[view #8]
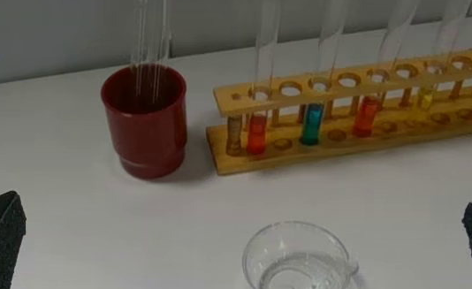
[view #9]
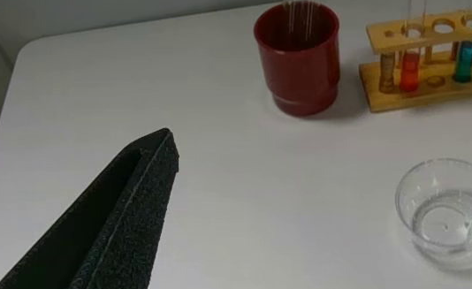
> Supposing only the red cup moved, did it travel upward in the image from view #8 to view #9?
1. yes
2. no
1
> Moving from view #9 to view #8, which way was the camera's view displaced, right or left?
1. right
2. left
1
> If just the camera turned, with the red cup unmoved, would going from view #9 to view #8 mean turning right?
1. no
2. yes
2
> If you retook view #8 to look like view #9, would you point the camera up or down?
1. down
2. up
1
